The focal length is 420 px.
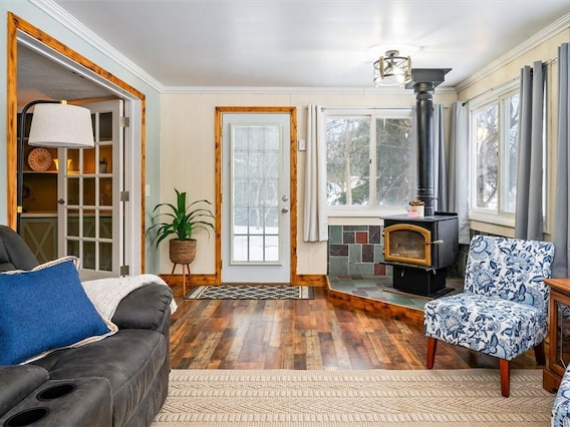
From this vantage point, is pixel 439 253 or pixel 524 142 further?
pixel 439 253

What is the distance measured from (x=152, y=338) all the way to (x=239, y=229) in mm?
3152

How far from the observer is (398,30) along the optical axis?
3.21 m

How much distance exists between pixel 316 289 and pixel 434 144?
6.95 ft

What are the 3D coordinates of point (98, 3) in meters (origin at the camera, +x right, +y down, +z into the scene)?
(-1.24, -1.40, 2.80)

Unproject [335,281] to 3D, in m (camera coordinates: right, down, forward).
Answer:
(0.57, 0.76, 4.69)

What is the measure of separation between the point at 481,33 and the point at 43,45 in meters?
3.17

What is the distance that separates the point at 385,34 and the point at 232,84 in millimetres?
2097

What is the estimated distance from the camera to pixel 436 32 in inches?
127

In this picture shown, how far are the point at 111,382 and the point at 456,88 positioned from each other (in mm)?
4754

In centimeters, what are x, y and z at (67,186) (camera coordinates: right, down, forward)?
(-230, -28, 446)

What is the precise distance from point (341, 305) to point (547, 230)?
1937 mm

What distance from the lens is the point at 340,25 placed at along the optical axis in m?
3.10

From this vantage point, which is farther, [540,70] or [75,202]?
[75,202]

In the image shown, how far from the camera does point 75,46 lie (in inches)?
124

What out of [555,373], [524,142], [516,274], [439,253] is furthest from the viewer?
[439,253]

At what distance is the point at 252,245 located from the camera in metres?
5.05

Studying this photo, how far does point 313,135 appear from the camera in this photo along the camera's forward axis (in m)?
4.87

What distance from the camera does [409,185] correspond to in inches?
194

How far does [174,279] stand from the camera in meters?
5.02

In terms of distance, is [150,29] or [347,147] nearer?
[150,29]

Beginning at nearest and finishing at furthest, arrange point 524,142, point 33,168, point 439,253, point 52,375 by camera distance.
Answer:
point 52,375
point 524,142
point 439,253
point 33,168

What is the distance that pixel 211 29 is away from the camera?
321 cm
